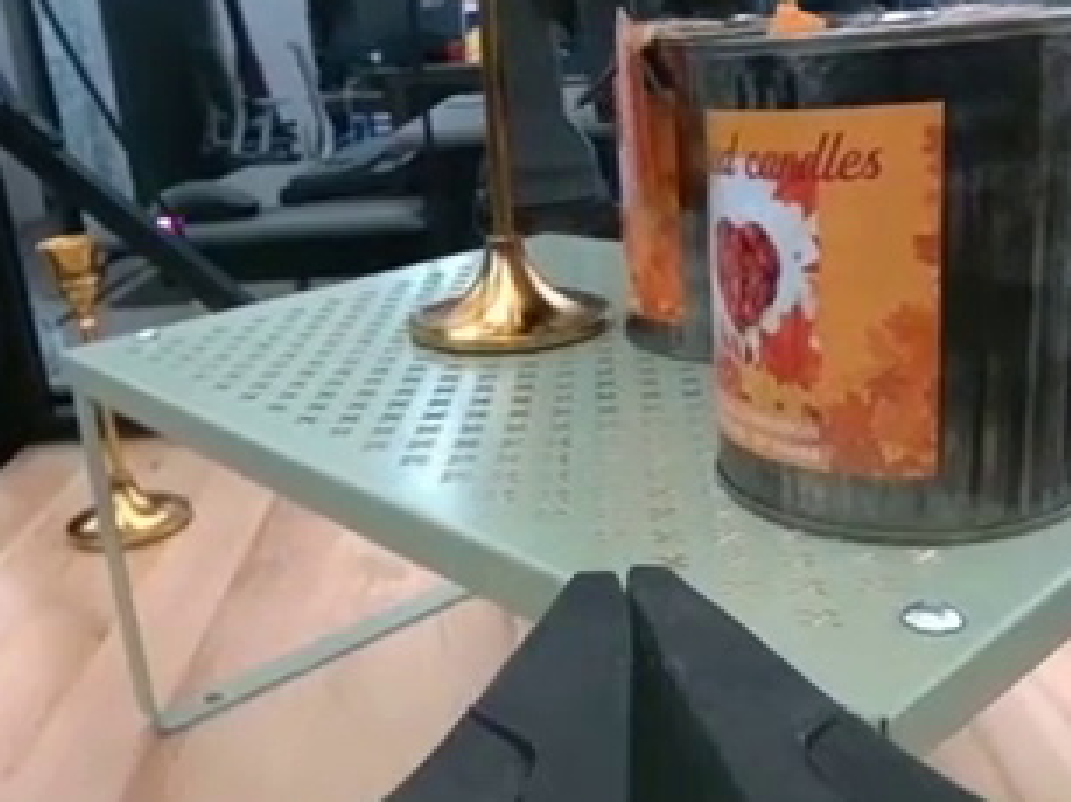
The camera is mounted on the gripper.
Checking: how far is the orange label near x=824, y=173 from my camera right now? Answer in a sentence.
The camera is separated from the orange label near x=824, y=173 by 17.0 cm.
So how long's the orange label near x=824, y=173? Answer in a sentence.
In real life, the orange label near x=824, y=173 is about 5.8 cm long.
